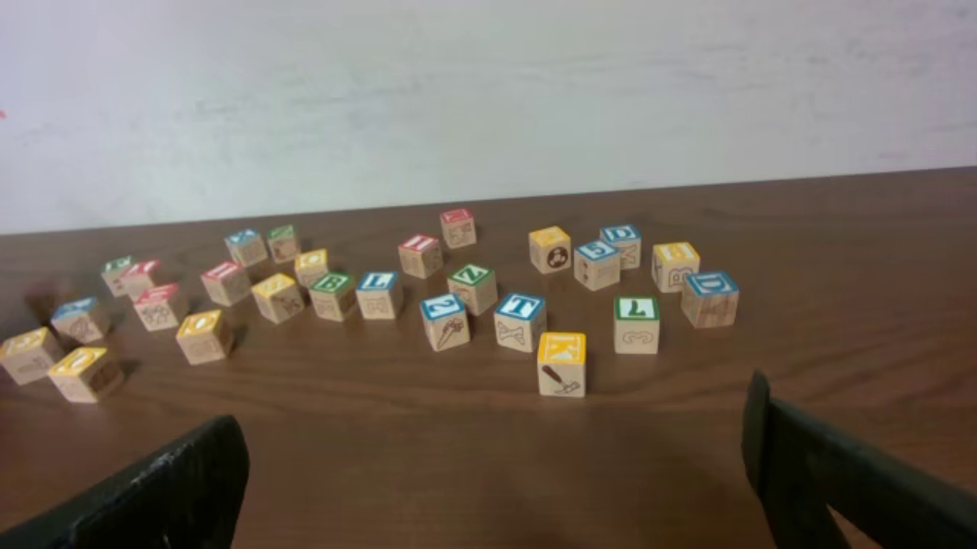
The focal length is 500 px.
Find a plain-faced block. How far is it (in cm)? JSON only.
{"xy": [521, 311], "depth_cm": 36.0}
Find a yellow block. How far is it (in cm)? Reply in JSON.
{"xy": [561, 343], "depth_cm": 32.5}
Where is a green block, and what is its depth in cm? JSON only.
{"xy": [635, 307], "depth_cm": 34.9}
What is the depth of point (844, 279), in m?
0.396
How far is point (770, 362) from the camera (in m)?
0.329
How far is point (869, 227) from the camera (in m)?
0.459
